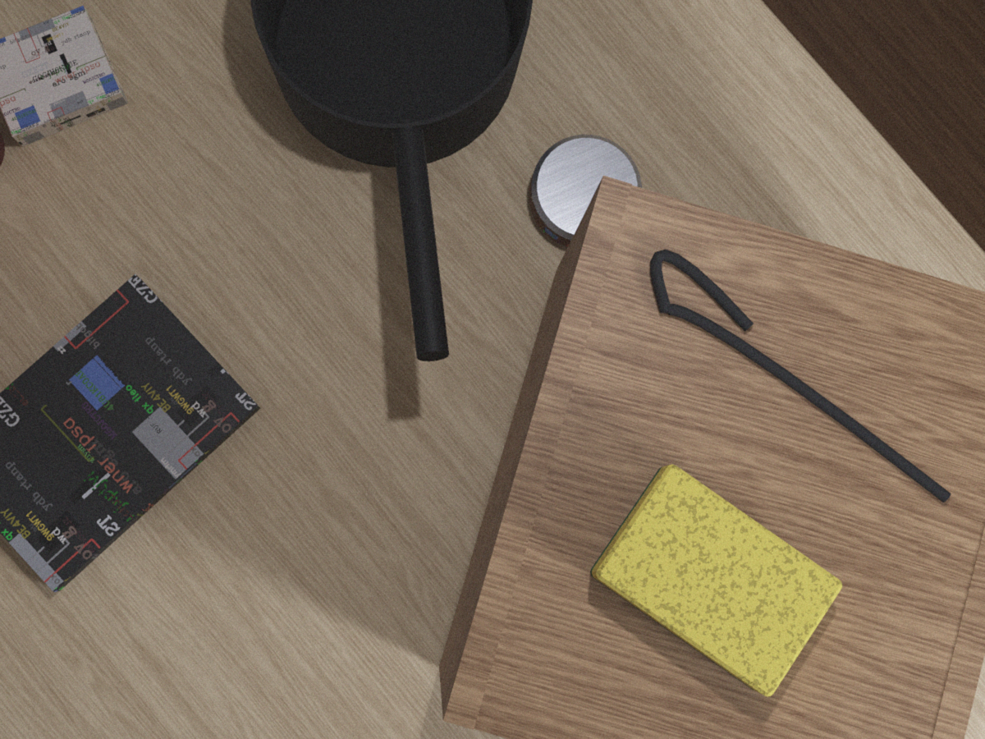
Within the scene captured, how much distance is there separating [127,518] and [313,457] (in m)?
0.144

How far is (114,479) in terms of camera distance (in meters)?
1.003

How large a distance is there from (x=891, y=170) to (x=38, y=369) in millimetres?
681

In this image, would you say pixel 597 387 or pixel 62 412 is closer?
pixel 597 387

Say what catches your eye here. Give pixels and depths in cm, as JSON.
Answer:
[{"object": "can", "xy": [574, 181], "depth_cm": 102.8}, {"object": "sponge", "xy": [716, 579], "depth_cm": 71.7}]

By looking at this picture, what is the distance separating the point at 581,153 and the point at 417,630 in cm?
38.3

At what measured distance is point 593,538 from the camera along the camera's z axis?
74.6cm

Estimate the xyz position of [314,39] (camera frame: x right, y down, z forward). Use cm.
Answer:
(-14.0, -26.0, 106.4)

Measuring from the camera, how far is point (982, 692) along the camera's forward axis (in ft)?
3.387

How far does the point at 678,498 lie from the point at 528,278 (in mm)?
367

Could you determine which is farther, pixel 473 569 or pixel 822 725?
pixel 473 569

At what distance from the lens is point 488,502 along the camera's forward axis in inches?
39.77

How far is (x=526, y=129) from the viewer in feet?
3.503

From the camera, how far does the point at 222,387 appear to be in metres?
1.015

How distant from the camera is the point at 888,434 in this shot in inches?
29.94

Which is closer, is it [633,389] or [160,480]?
[633,389]

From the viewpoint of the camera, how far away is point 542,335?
937 mm

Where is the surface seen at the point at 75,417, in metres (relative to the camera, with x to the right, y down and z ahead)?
(-0.311, 0.036, 1.007)
